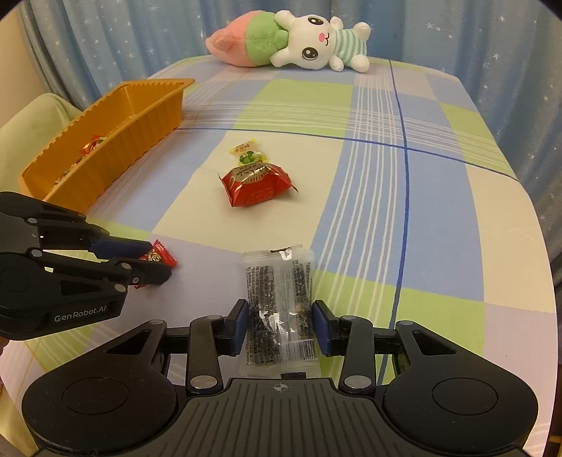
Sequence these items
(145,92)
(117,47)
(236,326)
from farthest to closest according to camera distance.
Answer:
(117,47) → (145,92) → (236,326)

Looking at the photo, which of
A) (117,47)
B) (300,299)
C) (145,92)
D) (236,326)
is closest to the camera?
(236,326)

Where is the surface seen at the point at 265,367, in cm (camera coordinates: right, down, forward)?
(-0.8, 6.5, 12.8)

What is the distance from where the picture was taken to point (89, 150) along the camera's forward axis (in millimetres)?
329

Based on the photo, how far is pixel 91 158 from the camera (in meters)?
0.23

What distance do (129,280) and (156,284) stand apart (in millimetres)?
47

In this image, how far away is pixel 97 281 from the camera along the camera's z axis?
11.4cm

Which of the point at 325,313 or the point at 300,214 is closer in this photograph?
the point at 325,313

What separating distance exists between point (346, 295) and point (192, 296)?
113 mm

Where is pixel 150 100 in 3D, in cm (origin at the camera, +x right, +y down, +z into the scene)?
(-21.7, -24.0, 35.4)

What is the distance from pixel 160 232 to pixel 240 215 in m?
0.08

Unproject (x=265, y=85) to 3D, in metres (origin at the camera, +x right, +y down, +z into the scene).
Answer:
(-0.026, -0.271, 0.395)

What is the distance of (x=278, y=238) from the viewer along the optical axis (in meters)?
0.21

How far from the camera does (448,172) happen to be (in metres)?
0.24

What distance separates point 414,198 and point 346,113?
165 millimetres

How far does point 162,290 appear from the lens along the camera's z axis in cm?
19.3

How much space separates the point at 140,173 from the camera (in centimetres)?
29.1

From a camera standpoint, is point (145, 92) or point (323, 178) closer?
point (323, 178)

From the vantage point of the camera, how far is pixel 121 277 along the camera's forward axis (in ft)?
0.45

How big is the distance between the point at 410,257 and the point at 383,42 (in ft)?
2.16

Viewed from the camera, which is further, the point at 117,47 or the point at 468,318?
the point at 117,47

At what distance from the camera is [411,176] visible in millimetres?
236

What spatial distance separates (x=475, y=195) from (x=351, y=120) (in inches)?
7.02
